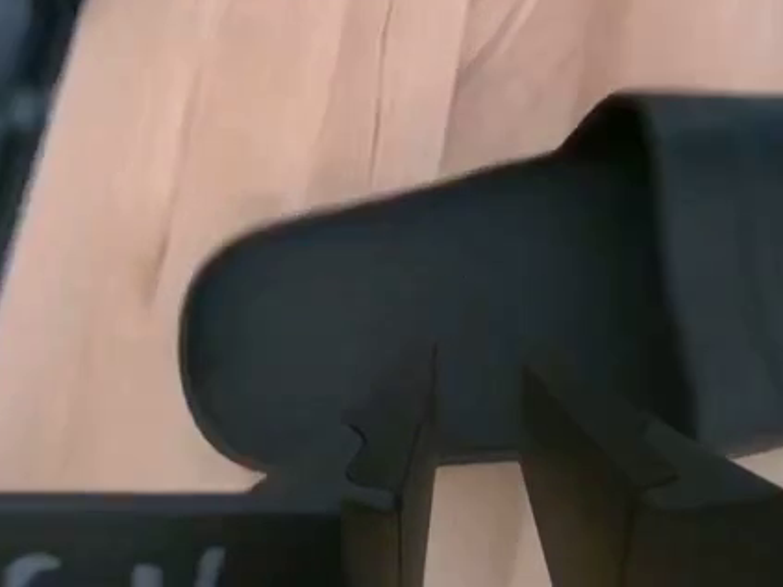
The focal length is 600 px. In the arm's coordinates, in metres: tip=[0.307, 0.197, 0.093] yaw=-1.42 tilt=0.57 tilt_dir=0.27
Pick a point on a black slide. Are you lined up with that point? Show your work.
Black slide: at (745, 254)
Going straight down, the gripper lands at: (477, 366)
Offset right in the picture ≈ 0.067 m
Offset up in the picture ≈ 0.027 m
Picture right, in the arm's axes = (cos(yaw), sin(yaw)) = (cos(-1.42), sin(-1.42)) = (0.150, -0.989)
Picture up, in the arm's axes = (-sin(yaw), cos(yaw)) = (0.989, 0.150)
Move = offset right · picture right + offset up · picture up = 0.067 · (0.150, -0.989) + 0.027 · (0.989, 0.150) = (0.037, -0.062) m
Goal = tip + move = (0.307, 0.197) + (0.037, -0.062) = (0.344, 0.135) m
Length of the move = √(0.037² + (-0.062)²) = 0.072 m
Lined up (within 0.02 m)? 0.072 ≥ 0.02, so no
